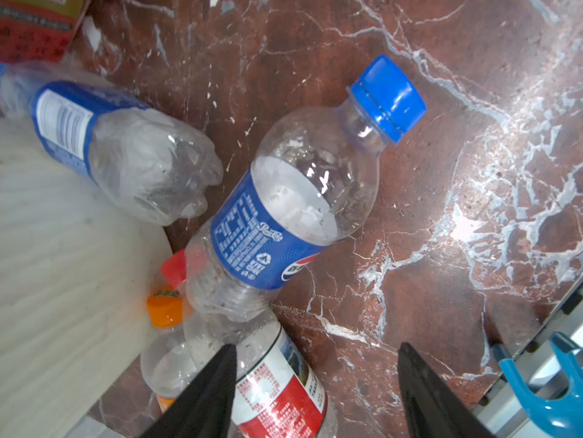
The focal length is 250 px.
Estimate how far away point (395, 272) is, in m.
0.168
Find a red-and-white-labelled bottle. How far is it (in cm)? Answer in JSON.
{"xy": [282, 387], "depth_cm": 16.6}
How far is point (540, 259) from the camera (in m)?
0.140
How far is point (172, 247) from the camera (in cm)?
21.9
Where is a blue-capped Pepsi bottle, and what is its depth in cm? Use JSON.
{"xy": [290, 212], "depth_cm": 10.8}
